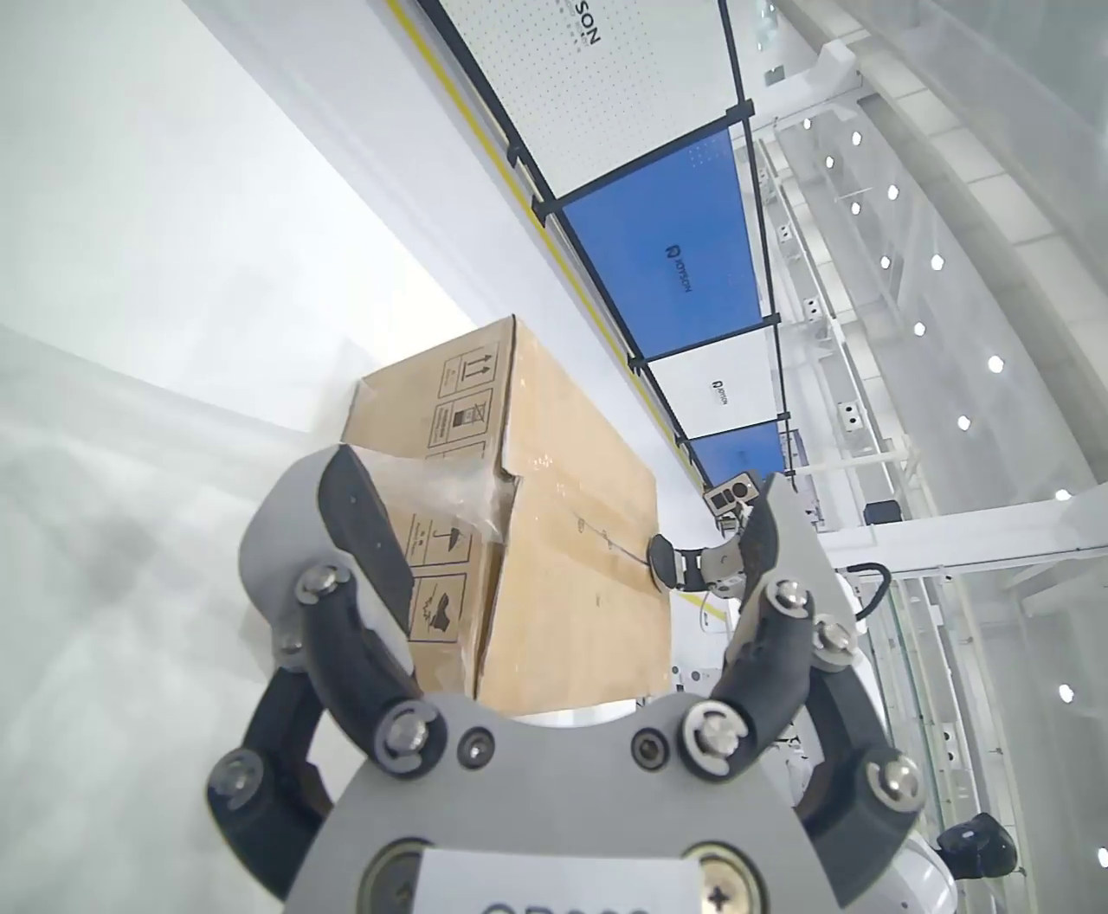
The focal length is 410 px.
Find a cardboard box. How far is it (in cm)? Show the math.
Pixel: (556, 617)
Edges: (461, 338), (575, 706)
Apparent span = √((575 - 461)² + (706 - 338)²) = 385 px
Physical span ≈ 25.8 cm
Depth = focal length × physical span / apparent span = 410 × 25.8 / 385 = 27.5 cm
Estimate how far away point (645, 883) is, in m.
0.04
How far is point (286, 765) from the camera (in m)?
0.07
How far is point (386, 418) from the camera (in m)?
0.31
